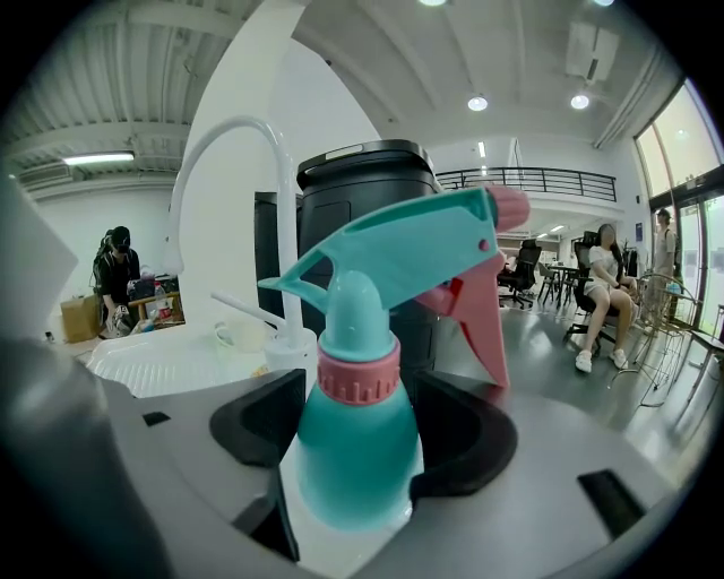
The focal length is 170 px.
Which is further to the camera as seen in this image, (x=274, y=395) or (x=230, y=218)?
(x=230, y=218)

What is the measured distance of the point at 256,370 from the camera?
0.257 metres

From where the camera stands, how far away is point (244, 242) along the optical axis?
46.9 cm

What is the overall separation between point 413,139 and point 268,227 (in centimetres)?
549.1

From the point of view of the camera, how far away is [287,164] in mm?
115

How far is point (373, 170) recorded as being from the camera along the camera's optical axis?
0.484 meters

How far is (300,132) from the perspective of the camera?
1.315m

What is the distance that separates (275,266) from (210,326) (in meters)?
0.512

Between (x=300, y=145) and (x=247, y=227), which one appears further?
(x=300, y=145)

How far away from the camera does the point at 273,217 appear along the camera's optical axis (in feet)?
2.653

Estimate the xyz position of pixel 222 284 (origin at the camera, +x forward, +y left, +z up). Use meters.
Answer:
(0.425, 0.411, 0.008)

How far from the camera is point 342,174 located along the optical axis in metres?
0.523

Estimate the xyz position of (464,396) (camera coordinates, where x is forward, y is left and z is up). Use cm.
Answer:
(5.2, -3.9, -4.1)

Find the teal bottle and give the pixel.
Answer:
(351, 475)

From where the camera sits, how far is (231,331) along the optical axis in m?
0.285

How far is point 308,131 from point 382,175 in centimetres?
168.2

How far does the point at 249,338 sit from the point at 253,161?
1.815 feet

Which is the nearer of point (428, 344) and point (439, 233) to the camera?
point (439, 233)
